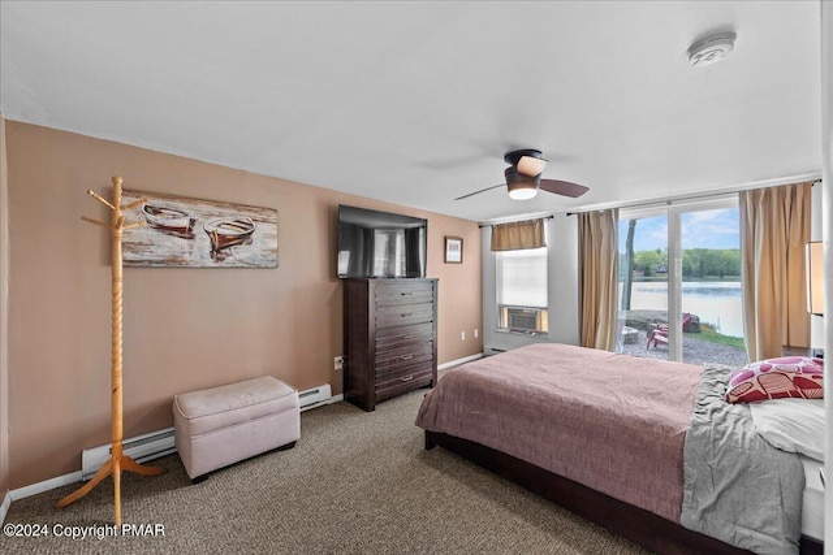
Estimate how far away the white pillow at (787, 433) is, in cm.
150.7
